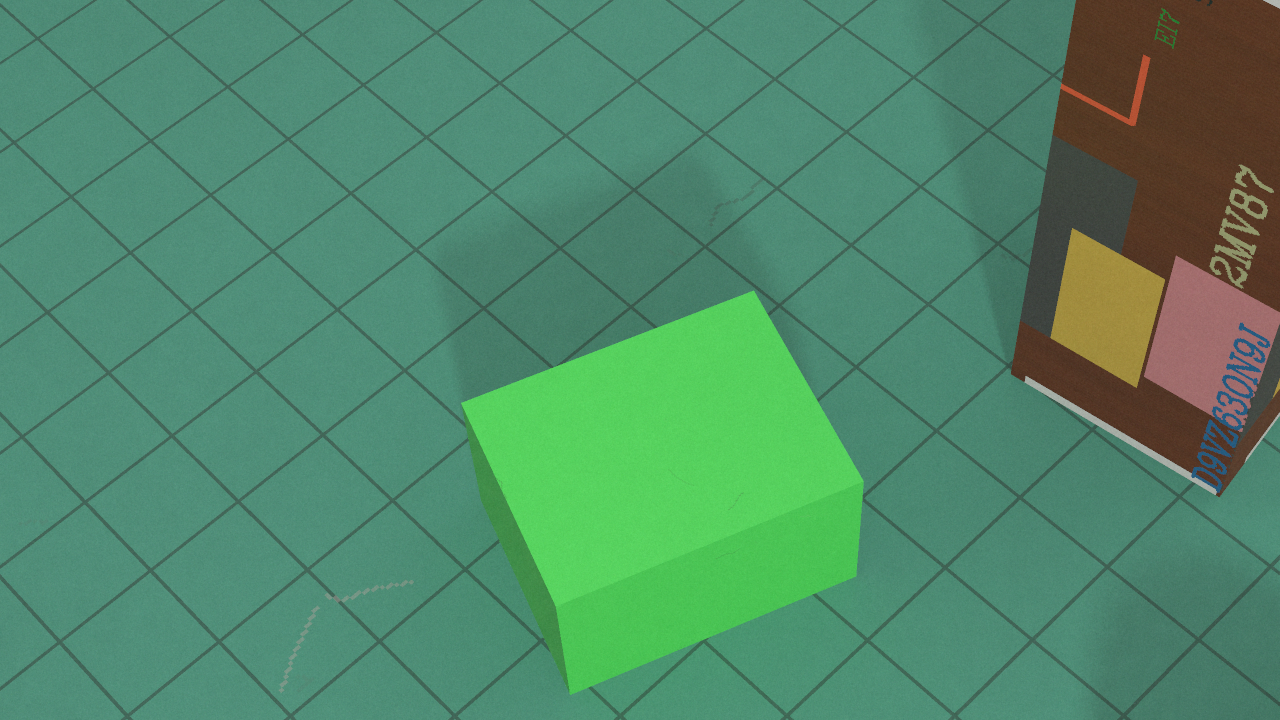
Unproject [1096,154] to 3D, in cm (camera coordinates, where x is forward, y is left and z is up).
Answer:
(28.1, -5.8, 2.6)

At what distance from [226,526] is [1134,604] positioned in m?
0.130

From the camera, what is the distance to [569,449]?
11.68 inches

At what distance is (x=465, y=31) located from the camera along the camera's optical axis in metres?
0.374

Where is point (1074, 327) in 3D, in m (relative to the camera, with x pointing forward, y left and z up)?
(0.311, -0.061, 0.005)

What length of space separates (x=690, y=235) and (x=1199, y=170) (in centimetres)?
9.9

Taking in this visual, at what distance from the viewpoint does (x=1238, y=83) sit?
0.255 meters

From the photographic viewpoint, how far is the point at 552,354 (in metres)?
0.337

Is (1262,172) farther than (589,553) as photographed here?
No

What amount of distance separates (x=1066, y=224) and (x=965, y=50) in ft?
0.259

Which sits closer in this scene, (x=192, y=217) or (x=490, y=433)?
(x=490, y=433)

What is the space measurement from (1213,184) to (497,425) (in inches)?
3.88

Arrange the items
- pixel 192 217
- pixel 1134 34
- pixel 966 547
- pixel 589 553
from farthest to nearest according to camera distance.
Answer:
pixel 192 217
pixel 966 547
pixel 589 553
pixel 1134 34

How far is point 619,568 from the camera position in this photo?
0.286 meters

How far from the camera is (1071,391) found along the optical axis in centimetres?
32.3

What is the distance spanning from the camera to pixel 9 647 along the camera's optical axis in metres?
0.314

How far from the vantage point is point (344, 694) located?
30.7 centimetres

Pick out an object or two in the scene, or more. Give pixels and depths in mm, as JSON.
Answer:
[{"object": "block", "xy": [665, 489], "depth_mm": 293}]
